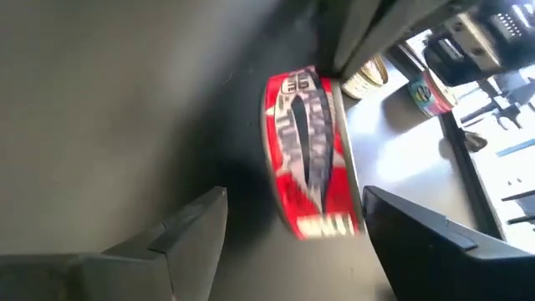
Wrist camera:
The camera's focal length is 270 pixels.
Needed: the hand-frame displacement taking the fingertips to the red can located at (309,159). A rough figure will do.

Right 0 centimeters; up 2 centimeters; back 0 centimeters.

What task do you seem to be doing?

Grasping a can

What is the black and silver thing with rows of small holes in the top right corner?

Part of a robot or machine

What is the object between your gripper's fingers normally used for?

It is normally used to hold and preserve food.

